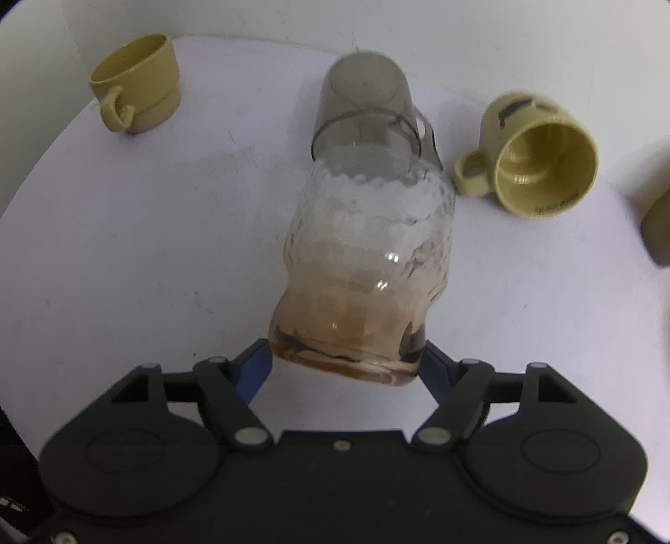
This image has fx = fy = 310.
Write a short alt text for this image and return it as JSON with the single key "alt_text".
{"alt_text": "A robot gripper at a clear dimpled glass on a white table, with yellow mugs and a grey translucent mug nearby."}

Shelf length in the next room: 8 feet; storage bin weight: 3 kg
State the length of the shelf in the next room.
The shelf in the next room is 8 feet long.

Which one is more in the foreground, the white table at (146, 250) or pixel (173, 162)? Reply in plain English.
Weighing the white table at (146, 250) against pixel (173, 162) for camera distance, the nearer is the white table at (146, 250).

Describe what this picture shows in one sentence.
A black gripper with blue fingertips is positioned around a clear, textured glass on a white table, with a grey translucent mug and yellow mugs farther back.

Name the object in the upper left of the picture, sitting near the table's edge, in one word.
Mug

